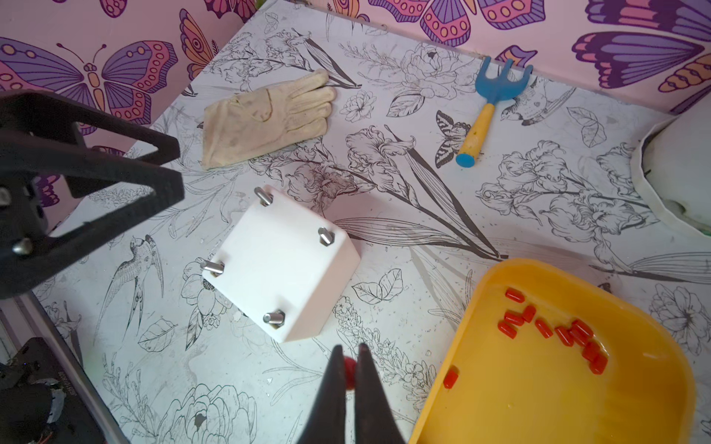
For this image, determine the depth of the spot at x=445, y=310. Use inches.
Approx. 11.8 inches.

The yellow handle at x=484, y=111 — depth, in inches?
Approx. 14.3 inches.

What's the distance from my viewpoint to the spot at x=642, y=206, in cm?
Approx. 30.2 centimetres.

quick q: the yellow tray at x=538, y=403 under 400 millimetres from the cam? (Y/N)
Y.

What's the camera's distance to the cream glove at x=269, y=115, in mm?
Approx. 442 millimetres.

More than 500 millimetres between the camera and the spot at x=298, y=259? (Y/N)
N.

